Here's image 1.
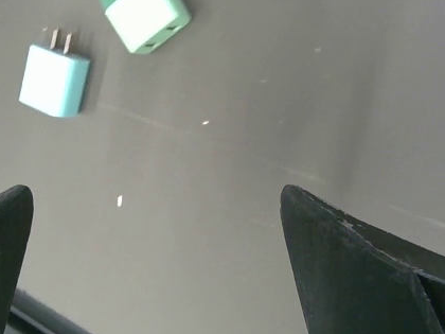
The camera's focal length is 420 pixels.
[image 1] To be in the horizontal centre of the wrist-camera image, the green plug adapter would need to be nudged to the right.
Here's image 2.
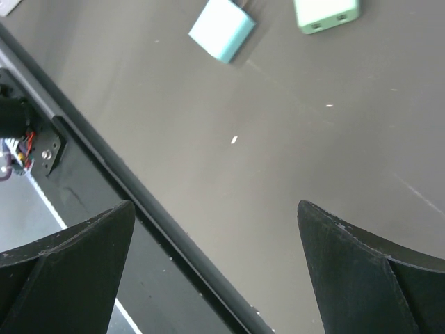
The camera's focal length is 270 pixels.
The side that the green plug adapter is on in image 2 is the right.
